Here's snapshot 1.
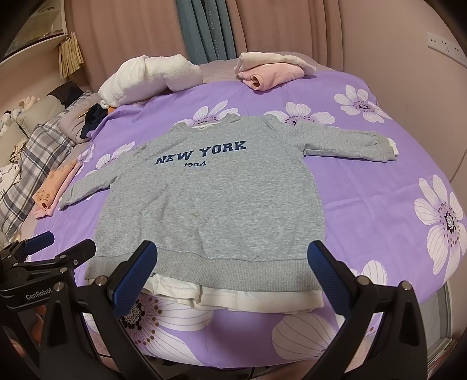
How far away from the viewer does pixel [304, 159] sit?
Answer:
Pixel [304, 159] sits about 332 millimeters away.
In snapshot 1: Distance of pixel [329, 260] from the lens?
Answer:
80 millimeters, roughly.
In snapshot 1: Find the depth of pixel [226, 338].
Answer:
It's 154 millimeters away.
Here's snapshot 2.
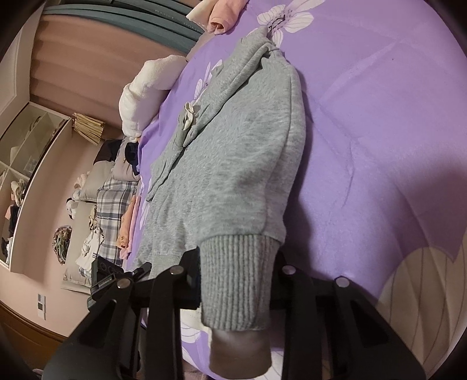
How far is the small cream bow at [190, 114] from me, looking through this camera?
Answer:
The depth is 326 millimeters.
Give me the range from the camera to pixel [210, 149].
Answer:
Its depth is about 227 millimeters.
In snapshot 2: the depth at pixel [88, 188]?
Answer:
About 1197 millimeters from the camera.
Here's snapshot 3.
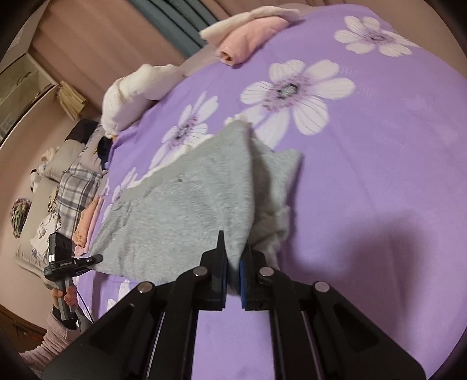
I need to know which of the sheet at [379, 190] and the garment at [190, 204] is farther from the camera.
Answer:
Looks like the garment.
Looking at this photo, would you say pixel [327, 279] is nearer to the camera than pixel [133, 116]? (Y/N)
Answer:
Y
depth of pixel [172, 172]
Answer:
I'd say 303 millimeters.
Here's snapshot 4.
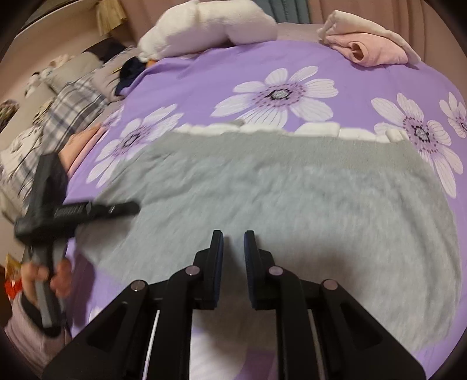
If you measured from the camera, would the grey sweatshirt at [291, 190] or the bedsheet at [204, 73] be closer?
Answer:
Looks like the grey sweatshirt.
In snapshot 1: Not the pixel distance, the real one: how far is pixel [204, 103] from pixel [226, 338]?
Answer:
Roughly 674 millimeters.
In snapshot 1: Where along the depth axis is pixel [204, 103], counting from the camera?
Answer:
I'd say 600 millimeters.
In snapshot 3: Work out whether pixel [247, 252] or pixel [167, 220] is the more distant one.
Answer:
Looks like pixel [167, 220].
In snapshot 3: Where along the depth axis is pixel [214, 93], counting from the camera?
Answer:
Estimated at 431 millimeters.
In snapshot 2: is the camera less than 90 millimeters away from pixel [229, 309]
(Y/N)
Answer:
Y
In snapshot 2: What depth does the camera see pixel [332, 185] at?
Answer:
83 millimeters or so.
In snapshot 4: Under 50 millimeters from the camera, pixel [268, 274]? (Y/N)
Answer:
N
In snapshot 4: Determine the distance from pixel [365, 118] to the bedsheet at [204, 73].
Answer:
439 millimeters or so.
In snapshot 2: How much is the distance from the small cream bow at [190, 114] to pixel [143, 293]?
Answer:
Roughly 331 millimeters.
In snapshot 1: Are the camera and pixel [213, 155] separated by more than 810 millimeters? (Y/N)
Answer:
N
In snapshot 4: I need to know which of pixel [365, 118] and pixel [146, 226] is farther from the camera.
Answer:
That's pixel [365, 118].
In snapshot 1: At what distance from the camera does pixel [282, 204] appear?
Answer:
That's 266 millimeters.
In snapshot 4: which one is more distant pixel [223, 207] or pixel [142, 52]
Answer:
That's pixel [142, 52].
